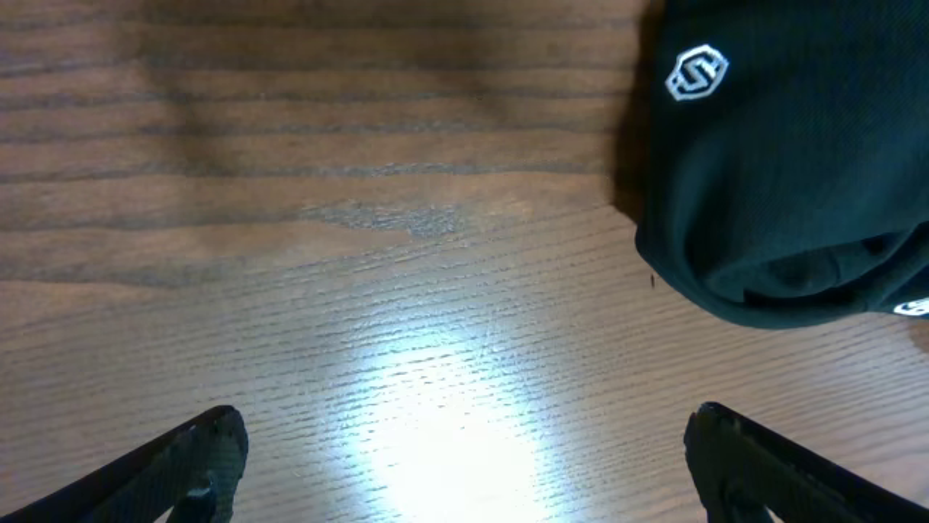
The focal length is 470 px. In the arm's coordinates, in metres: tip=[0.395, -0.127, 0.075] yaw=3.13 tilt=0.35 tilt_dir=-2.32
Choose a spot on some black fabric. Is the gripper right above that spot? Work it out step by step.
Black fabric: at (781, 234)
Where the gripper would land: (411, 308)
Offset right in the picture ~ 0.111 m
Offset up in the picture ~ 0.031 m
Picture right, in the arm's axes = (cos(yaw), sin(yaw)) = (cos(3.13), sin(3.13)) = (-1.000, 0.012)
Picture up, in the arm's axes = (-sin(yaw), cos(yaw)) = (-0.012, -1.000)
Move = offset right * picture right + offset up * picture up = 0.111 * (-1.000, 0.012) + 0.031 * (-0.012, -1.000) = (-0.111, -0.030) m
Goal = tip + move = (0.395, -0.127) + (-0.111, -0.030) = (0.284, -0.157) m
Distance to move = sqrt((-0.111)**2 + (-0.030)**2) = 0.115 m
Lined up (within 0.02 m)? 0.115 >= 0.02, so no
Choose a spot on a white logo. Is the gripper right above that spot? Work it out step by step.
White logo: at (701, 67)
Where the gripper would land: (411, 308)
Offset right in the picture ~ 0.094 m
Offset up in the picture ~ 0.085 m
Picture right, in the arm's axes = (cos(yaw), sin(yaw)) = (cos(3.13), sin(3.13)) = (-1.000, 0.012)
Picture up, in the arm's axes = (-sin(yaw), cos(yaw)) = (-0.012, -1.000)
Move = offset right * picture right + offset up * picture up = 0.094 * (-1.000, 0.012) + 0.085 * (-0.012, -1.000) = (-0.095, -0.084) m
Goal = tip + move = (0.395, -0.127) + (-0.095, -0.084) = (0.300, -0.211) m
Distance to move = sqrt((-0.095)**2 + (-0.084)**2) = 0.127 m
Lined up (within 0.02 m)? 0.127 >= 0.02, so no
